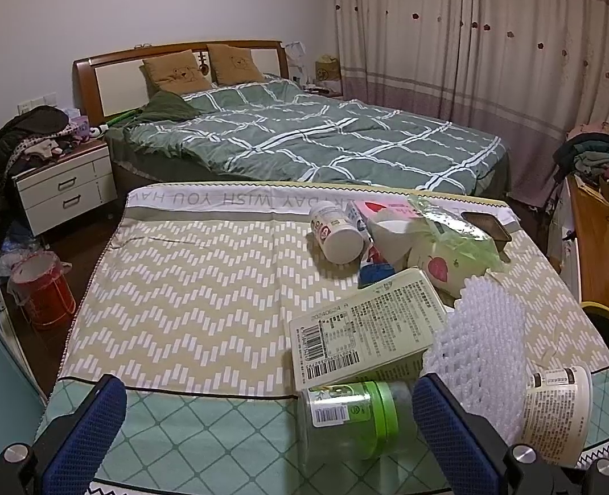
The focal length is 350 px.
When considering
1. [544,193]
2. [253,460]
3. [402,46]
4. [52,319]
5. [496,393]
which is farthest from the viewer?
[402,46]

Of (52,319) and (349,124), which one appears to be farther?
(349,124)

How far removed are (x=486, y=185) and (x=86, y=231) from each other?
212.4 centimetres

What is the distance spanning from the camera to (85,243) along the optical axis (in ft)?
5.464

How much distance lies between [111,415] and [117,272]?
0.315m

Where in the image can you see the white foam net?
[480, 344]

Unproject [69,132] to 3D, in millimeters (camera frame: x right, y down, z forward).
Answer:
(-1284, -687, 1567)

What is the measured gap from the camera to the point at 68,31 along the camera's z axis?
59.38 inches

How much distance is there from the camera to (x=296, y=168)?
112.8 centimetres

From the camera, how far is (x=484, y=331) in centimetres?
20.8

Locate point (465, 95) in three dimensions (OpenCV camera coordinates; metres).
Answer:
(1.457, -1.366, 2.683)

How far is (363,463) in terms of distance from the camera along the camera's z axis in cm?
20.6

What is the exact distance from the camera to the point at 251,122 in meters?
1.686

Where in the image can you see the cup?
(554,409)

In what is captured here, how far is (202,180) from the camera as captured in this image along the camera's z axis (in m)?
1.327

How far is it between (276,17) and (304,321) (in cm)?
332.7

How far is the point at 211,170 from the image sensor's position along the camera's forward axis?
4.183ft

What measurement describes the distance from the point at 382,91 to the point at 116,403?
3553mm

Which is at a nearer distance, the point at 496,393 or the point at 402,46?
the point at 496,393
